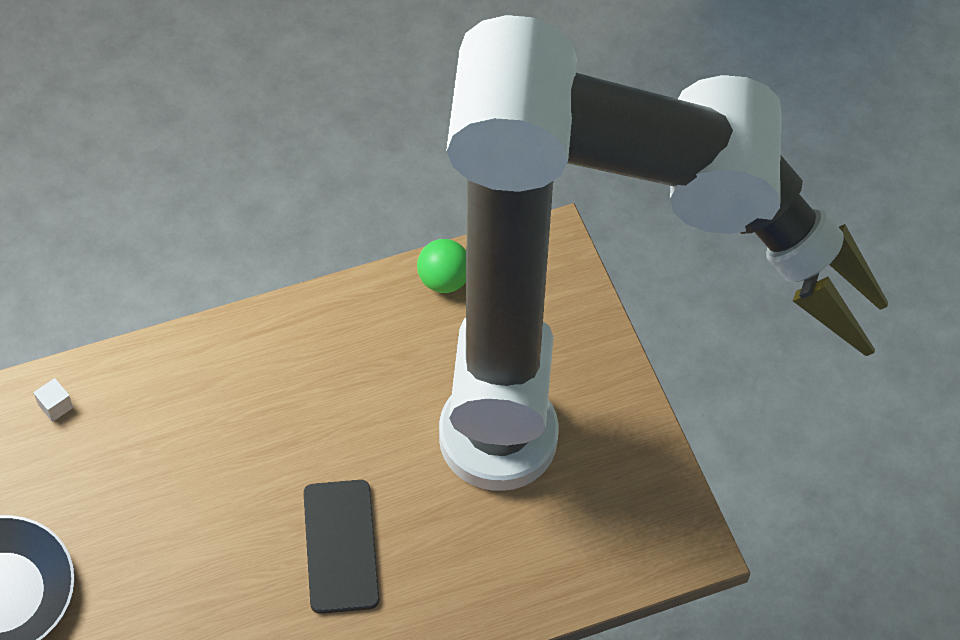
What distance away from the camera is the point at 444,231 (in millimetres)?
3340

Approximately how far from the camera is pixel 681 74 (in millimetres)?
3539

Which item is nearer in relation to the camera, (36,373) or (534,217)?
(534,217)

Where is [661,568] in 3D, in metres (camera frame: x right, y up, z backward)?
(0.207, -0.283, -2.127)

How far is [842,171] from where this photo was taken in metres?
3.427

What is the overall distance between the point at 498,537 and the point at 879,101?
1.689m

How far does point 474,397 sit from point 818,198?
5.056ft

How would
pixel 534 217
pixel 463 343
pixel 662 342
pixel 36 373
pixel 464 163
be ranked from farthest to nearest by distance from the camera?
pixel 662 342 > pixel 36 373 > pixel 463 343 > pixel 534 217 > pixel 464 163

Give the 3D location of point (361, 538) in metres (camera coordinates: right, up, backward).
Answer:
(-0.135, -0.249, -2.130)

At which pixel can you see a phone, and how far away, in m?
[340,546], 2.124 m

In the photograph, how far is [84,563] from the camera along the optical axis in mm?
2116

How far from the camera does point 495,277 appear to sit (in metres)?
1.837

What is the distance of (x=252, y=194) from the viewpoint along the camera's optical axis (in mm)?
3373

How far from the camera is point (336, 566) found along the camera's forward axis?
2.111m

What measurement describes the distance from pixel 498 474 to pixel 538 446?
59 millimetres

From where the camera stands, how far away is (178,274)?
3280 mm

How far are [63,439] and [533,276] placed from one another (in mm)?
671

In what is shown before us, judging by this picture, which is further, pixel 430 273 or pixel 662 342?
pixel 662 342
